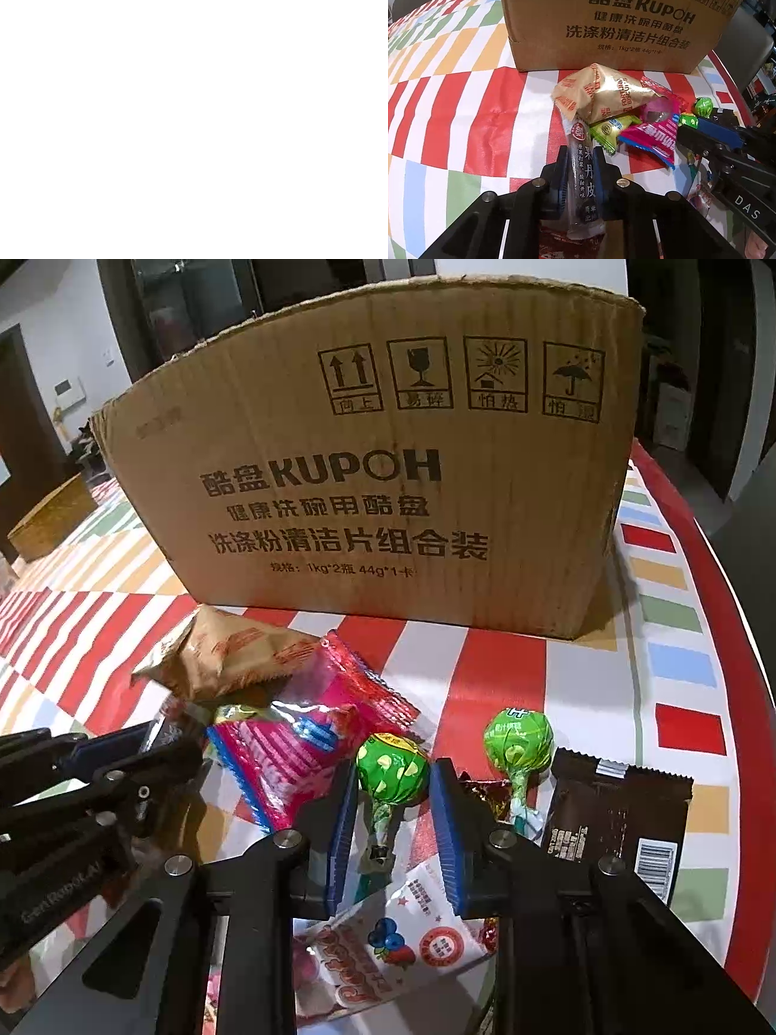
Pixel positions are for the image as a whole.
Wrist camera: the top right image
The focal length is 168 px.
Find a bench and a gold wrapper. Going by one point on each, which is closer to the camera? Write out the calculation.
Bench: at (446, 119), depth ≈ 13.3 cm
Gold wrapper: at (605, 95), depth ≈ 11.0 cm
Compare the depths: 11.0 < 13.3
Closer to the camera: gold wrapper
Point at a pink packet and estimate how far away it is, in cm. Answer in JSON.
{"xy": [651, 138], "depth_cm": 11.8}
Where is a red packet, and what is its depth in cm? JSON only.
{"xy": [566, 248], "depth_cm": 8.7}
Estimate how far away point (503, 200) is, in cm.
6.6
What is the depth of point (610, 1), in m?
0.108
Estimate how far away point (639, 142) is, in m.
0.119
